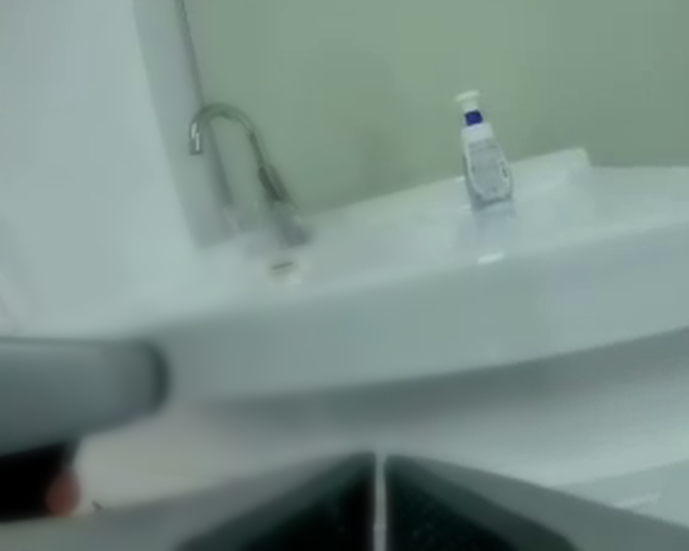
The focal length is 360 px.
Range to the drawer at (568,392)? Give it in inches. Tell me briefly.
It's 6.7 inches away.
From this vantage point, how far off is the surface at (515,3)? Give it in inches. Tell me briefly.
23.0 inches from the camera.
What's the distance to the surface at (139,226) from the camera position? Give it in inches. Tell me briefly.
Depth: 31.3 inches.
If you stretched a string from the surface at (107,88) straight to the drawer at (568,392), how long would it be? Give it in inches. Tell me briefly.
~39.3 inches
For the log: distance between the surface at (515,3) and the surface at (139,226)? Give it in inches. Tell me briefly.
approx 36.8 inches
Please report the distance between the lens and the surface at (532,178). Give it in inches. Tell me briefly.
The surface at (532,178) sits about 20.4 inches away.
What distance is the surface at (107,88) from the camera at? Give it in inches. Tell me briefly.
Depth: 28.7 inches.
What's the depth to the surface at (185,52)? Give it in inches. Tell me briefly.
About 31.3 inches.
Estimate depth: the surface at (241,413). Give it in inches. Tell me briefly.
The depth is 9.1 inches.
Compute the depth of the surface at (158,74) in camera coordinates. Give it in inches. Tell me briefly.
Its depth is about 28.5 inches.
